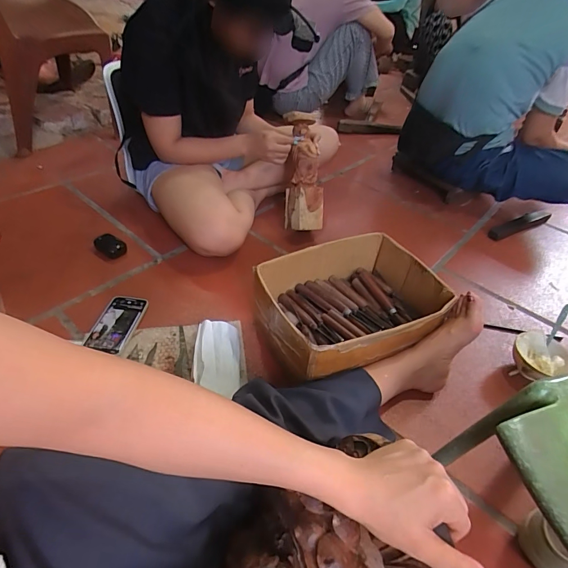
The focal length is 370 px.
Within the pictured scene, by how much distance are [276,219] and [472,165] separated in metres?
0.59

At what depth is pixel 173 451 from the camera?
0.28 metres

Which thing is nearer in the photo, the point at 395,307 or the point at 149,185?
the point at 395,307

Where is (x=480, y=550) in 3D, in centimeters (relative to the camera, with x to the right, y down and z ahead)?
(27.8, 37.7, 52.7)

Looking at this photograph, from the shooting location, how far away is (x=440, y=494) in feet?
0.98

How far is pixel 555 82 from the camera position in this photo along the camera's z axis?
94.7 centimetres

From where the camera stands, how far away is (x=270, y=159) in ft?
3.11

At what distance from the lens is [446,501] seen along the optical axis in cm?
29.6

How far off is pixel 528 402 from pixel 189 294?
2.148ft

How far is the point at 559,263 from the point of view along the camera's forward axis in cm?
101.7

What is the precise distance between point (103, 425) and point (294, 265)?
21.15 inches

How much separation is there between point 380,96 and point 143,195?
157.4cm

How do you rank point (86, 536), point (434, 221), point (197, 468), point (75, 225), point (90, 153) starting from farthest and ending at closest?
point (90, 153)
point (434, 221)
point (75, 225)
point (86, 536)
point (197, 468)

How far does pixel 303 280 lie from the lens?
2.604ft

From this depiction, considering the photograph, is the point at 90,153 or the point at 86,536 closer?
the point at 86,536

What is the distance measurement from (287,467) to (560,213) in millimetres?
1303

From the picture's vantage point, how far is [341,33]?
144.9 centimetres

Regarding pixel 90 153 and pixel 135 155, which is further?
pixel 90 153

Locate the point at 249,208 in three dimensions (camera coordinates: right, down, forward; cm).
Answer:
(-8.6, -18.9, 92.7)

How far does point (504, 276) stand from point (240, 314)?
2.287 ft

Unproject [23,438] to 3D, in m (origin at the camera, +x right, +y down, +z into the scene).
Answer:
(-0.166, 0.099, 0.237)

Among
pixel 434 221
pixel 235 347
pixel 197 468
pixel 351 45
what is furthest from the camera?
pixel 351 45

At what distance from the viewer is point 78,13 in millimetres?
1096
